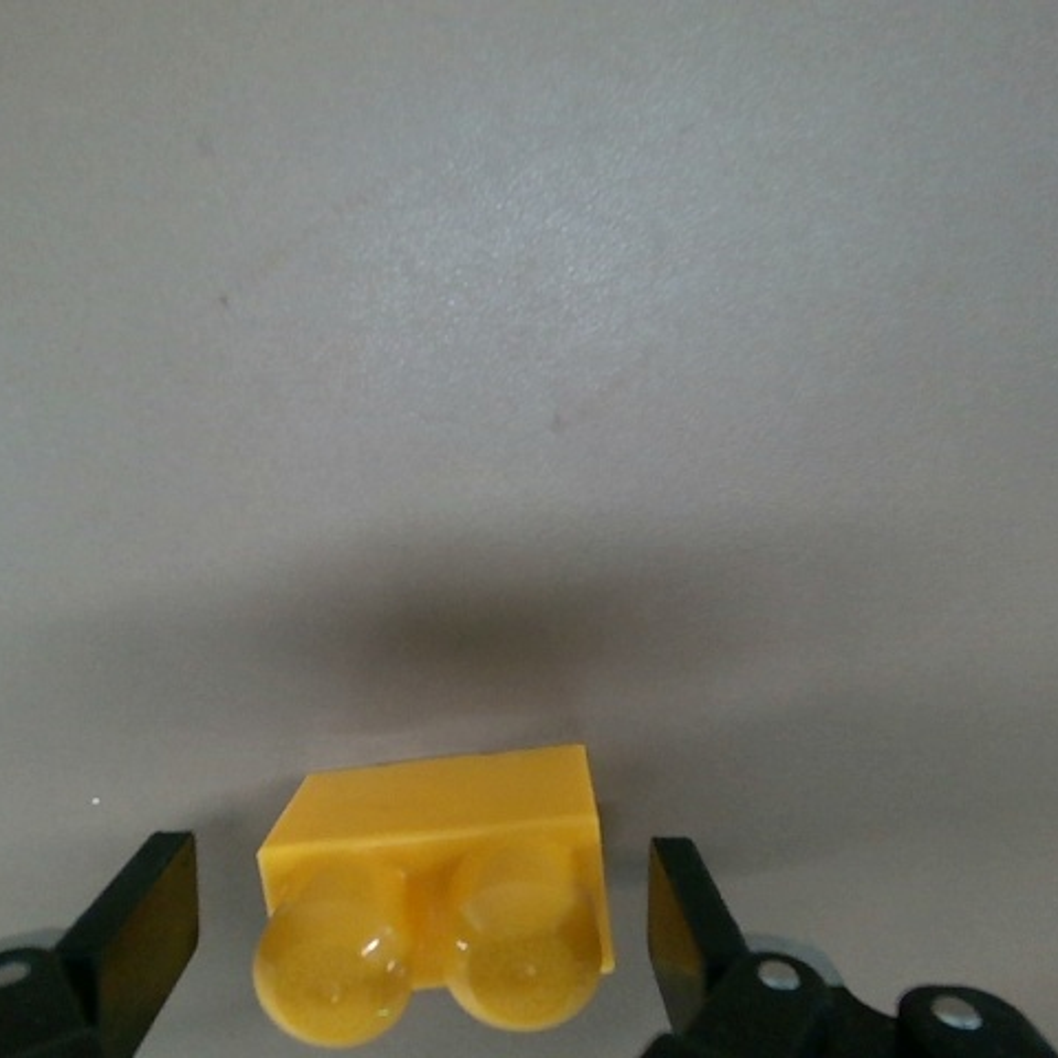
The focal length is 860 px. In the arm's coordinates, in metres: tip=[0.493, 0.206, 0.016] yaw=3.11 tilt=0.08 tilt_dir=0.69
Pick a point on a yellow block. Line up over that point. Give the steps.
Yellow block: pixel (450, 871)
Spot straight below the gripper: (424, 861)
Error right in the image ≈ 0.006 m
Error up in the image ≈ 0.005 m
Image right, in the arm's axes = (cos(yaw), sin(yaw)) = (cos(3.11), sin(3.11)) = (-1.000, 0.032)
Image up, in the arm's axes = (-sin(yaw), cos(yaw)) = (-0.032, -1.000)
Move = error right × image right + error up × image up = 0.006 × (-1.000, 0.032) + 0.005 × (-0.032, -1.000) = (-0.006, -0.005) m
New position = tip + move = (0.493, 0.206) + (-0.006, -0.005) = (0.487, 0.201) m
Distance to move = √((-0.006)² + (-0.005)²) = 0.008 m
Already lined up (within 0.02 m)? 0.008 < 0.02, so yes
